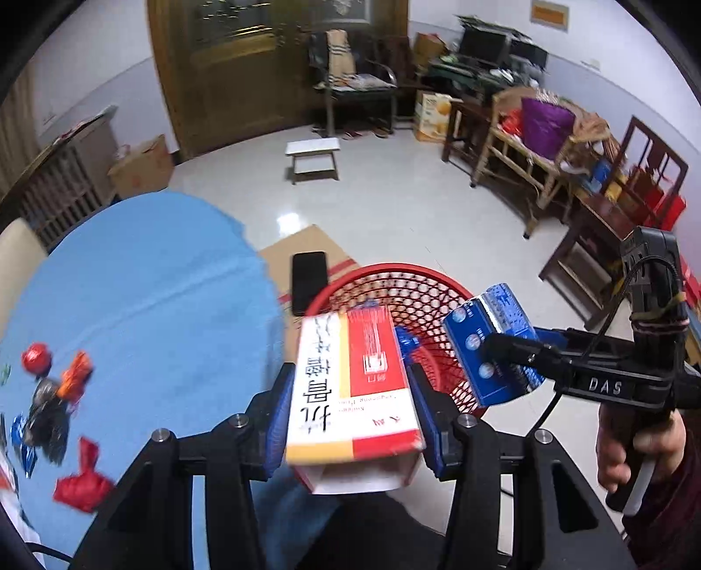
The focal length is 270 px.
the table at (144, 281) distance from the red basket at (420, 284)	39.5 cm.
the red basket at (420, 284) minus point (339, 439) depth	29.4 cm.
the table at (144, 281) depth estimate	29.5 cm.
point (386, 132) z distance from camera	193.6 cm.
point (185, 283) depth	28.9 cm.
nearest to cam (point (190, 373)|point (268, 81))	Point (190, 373).
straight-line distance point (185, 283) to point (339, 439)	29.7 cm.
